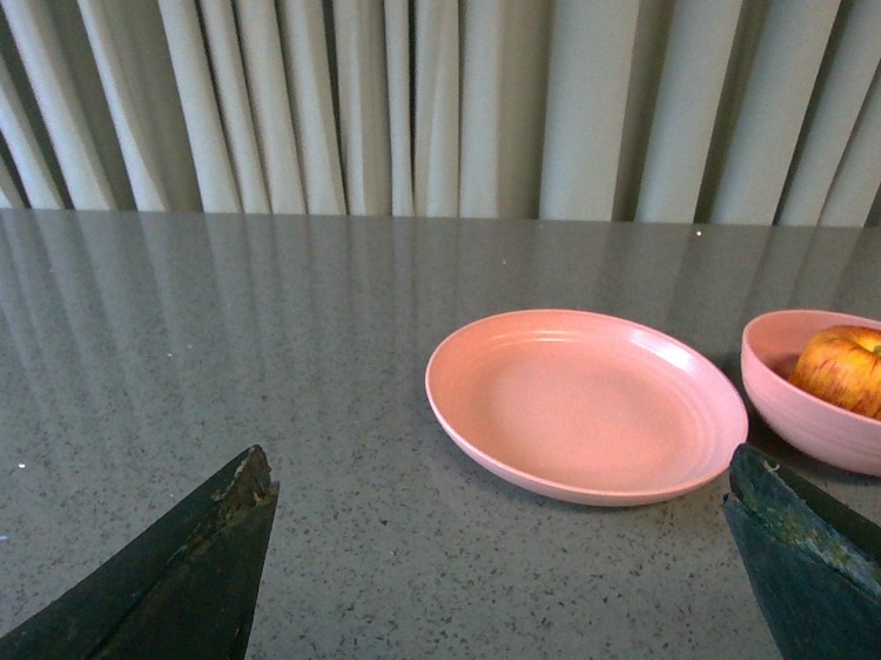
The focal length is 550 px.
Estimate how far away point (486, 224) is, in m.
0.717
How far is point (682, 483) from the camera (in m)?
0.267
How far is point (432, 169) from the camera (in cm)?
69.3
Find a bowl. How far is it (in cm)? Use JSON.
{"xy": [812, 411], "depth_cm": 28.2}
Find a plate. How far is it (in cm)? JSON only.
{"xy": [585, 403], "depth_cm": 36.4}
